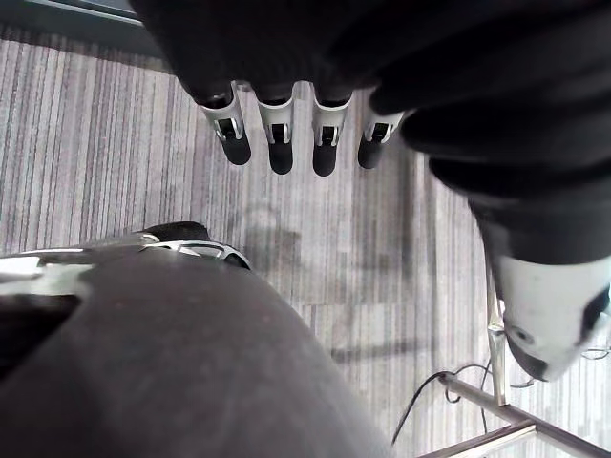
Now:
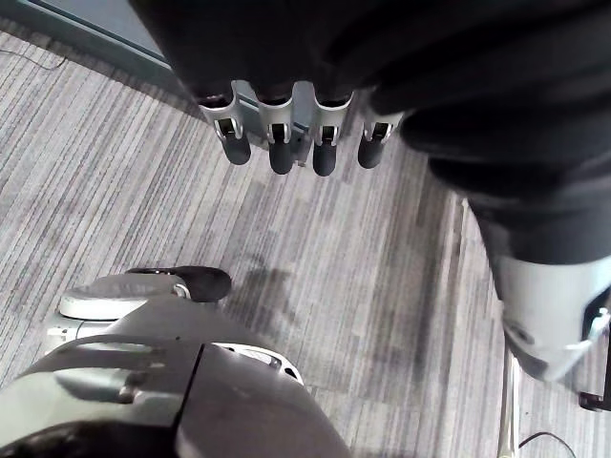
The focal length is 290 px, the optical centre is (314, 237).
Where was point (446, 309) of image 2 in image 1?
[425, 207]
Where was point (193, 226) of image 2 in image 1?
[148, 184]
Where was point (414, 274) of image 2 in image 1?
[389, 180]
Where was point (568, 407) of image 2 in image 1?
hidden
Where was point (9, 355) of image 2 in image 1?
hidden
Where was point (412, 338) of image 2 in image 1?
[397, 241]
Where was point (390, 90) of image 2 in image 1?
on the gripper
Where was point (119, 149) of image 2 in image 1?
[39, 118]
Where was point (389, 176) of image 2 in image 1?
hidden
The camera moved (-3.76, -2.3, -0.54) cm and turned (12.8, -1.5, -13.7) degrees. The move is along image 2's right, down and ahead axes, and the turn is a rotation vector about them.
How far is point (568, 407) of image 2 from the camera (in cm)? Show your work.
Same point in image 1: hidden, so can't triangulate
Estimated depth: about 83.5 cm
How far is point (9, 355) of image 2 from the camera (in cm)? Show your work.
Same point in image 1: hidden, so can't triangulate
Estimated depth: about 44.0 cm
